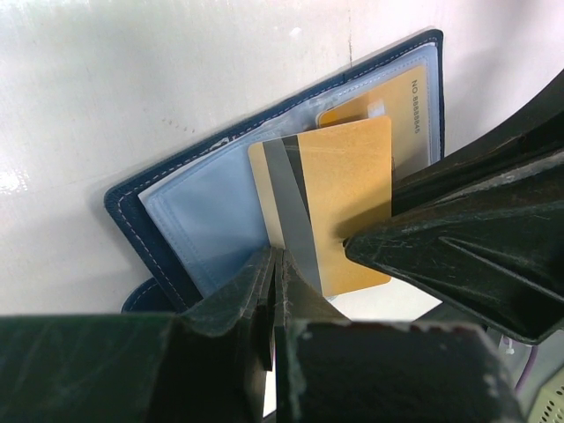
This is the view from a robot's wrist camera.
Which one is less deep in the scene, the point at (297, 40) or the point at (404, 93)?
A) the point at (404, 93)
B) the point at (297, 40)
B
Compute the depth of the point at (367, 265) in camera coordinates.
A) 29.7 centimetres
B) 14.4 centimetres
B
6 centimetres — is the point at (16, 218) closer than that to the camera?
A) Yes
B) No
B
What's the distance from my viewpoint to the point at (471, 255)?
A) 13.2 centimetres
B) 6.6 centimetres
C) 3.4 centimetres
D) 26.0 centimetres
A
